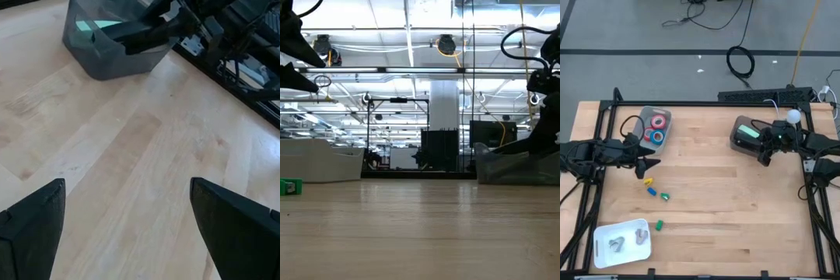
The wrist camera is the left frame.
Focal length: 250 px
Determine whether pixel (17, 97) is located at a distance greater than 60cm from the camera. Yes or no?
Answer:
no
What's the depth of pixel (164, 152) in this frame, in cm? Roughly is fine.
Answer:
41
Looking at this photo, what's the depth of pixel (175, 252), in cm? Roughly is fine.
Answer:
31
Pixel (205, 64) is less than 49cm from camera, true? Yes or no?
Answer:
no
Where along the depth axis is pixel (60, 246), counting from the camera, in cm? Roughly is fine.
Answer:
24
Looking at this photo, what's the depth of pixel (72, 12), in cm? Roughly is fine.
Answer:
40
